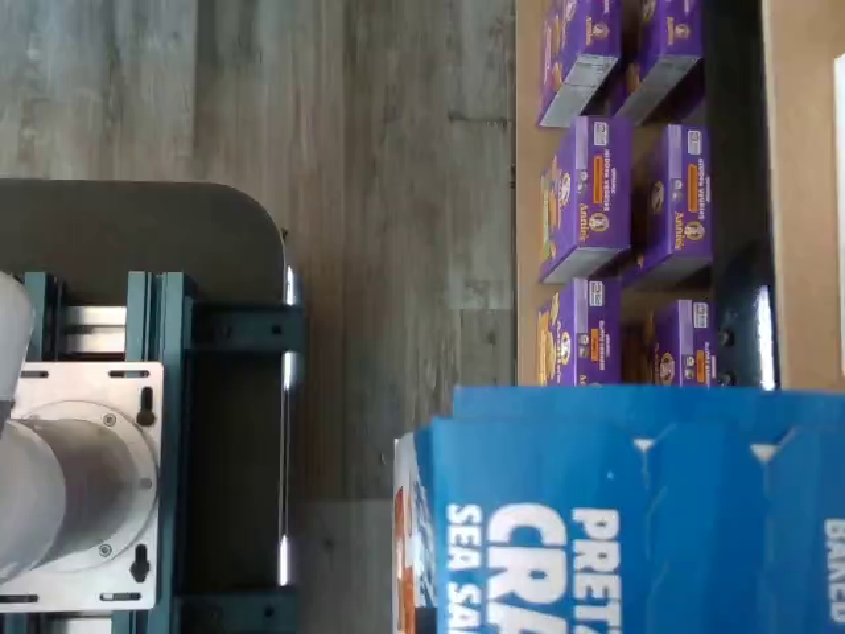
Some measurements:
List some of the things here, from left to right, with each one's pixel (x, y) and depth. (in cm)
purple Annie's box: [578, 338], 79.2 cm
purple Annie's box: [582, 38], 84.0 cm
purple Annie's box: [586, 223], 80.8 cm
purple Annie's box: [671, 41], 82.6 cm
purple Annie's box: [674, 231], 80.8 cm
purple Annie's box: [684, 353], 79.6 cm

